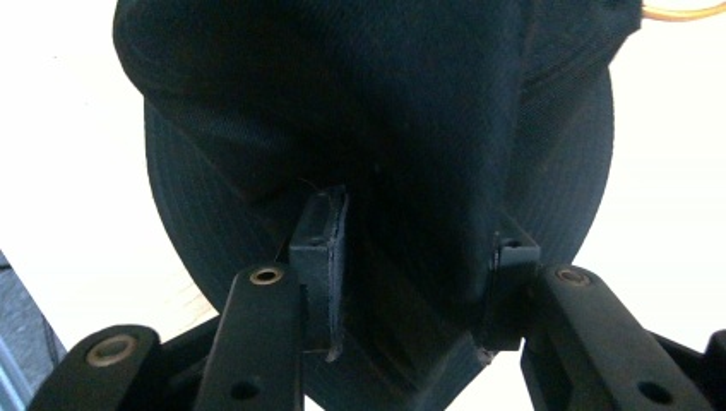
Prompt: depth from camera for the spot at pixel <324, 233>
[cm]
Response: About 8.2 cm.

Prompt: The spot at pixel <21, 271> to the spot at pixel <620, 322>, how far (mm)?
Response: Best guess: 265 mm.

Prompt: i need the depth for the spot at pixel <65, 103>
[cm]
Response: It's 20.4 cm away.

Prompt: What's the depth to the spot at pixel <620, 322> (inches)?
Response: About 2.4 in from the camera.

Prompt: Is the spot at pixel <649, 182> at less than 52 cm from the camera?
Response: Yes

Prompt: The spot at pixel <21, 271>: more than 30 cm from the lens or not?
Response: No

